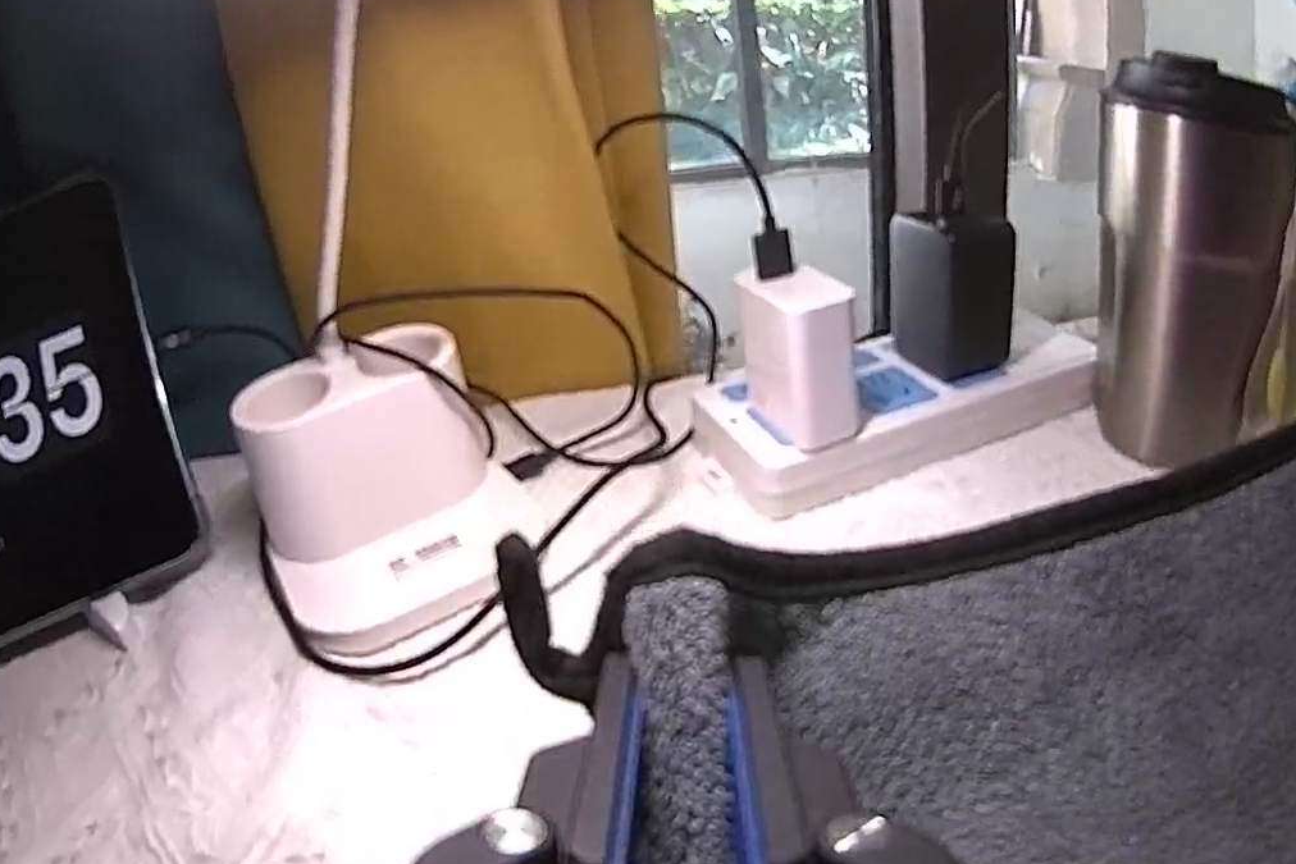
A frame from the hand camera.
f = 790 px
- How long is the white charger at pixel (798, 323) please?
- about 0.068 m
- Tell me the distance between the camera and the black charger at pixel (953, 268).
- about 0.291 m
